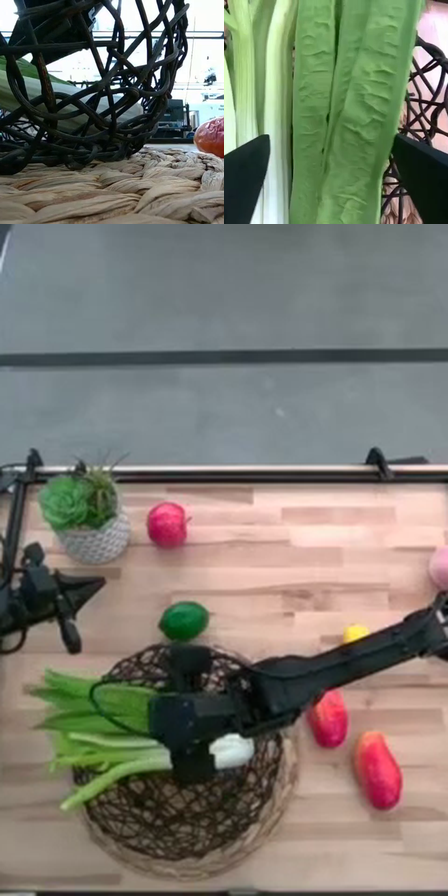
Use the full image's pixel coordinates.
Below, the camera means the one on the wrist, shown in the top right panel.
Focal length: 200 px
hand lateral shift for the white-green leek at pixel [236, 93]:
left by 6.0 cm
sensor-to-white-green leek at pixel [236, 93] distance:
12.3 cm
